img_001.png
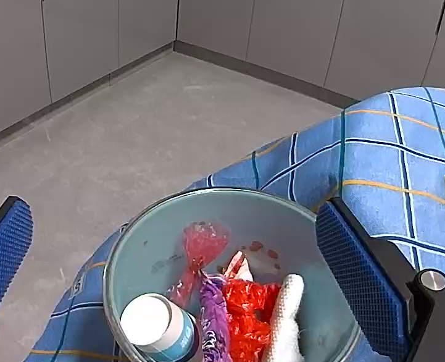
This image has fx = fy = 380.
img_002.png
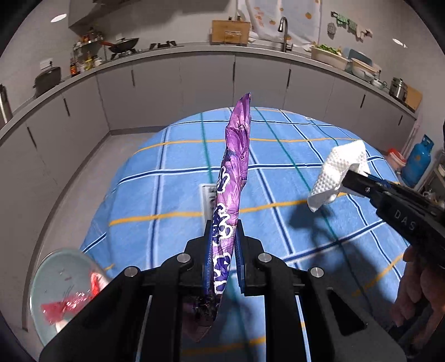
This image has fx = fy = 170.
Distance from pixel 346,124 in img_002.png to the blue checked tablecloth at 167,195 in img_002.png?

181 centimeters

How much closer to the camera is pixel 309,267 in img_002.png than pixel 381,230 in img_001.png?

18 centimeters

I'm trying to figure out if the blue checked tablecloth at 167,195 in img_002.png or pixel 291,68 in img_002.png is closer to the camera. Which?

the blue checked tablecloth at 167,195 in img_002.png

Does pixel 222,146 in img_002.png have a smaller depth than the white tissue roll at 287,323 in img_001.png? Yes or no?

yes

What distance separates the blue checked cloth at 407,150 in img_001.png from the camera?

45 centimeters

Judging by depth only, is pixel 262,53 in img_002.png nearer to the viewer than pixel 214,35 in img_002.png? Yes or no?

yes

